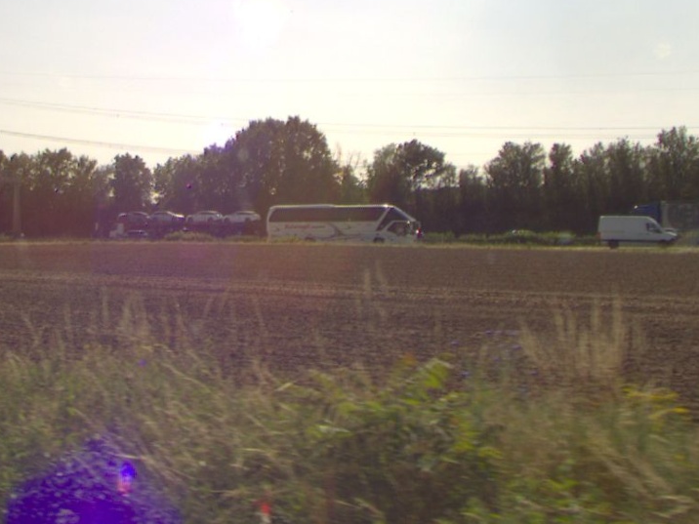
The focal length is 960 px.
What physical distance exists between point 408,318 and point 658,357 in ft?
17.9

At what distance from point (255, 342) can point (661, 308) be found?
12.0 metres

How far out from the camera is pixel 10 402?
603cm

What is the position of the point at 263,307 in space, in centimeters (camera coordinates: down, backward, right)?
(91, -1961, -183)

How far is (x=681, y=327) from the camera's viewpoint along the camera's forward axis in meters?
17.8

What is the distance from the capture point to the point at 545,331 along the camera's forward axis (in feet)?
54.3

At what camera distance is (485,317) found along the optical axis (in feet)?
61.3

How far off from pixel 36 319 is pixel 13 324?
1.11 meters

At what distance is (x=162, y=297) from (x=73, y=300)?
7.63 ft

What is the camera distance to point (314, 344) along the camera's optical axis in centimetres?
1380

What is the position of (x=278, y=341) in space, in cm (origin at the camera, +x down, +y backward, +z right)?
(110, -1398, -107)

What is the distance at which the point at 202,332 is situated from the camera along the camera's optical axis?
1486cm

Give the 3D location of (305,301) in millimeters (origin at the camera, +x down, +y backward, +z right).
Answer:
(852, -22055, -1088)

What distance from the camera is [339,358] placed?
12.3 m

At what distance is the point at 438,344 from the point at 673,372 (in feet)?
11.3

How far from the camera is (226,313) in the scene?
18.3m

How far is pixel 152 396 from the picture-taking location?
18.4 feet

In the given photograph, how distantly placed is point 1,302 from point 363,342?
8900 millimetres
